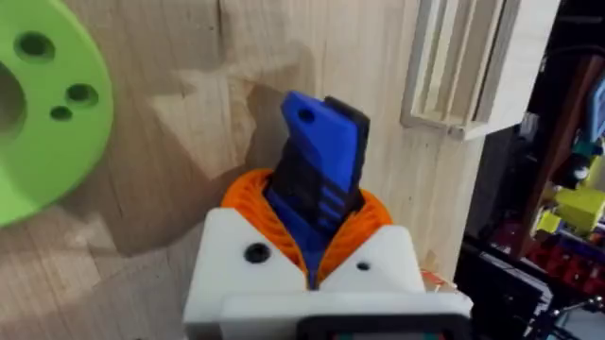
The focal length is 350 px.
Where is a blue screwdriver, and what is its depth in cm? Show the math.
Location: (319, 170)
Endpoints: (267, 181), (362, 201)
Size in pixels = √((362 - 267)² + (201 - 181)²) = 97 px
Real size ≈ 5.0 cm
Depth = focal length · real size / size in pixels = 350 · 5.0 / 97 = 18.0 cm
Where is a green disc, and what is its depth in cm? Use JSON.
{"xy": [43, 112], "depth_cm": 11.4}
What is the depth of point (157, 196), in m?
0.170
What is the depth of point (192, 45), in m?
0.156
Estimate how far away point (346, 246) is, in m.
0.146
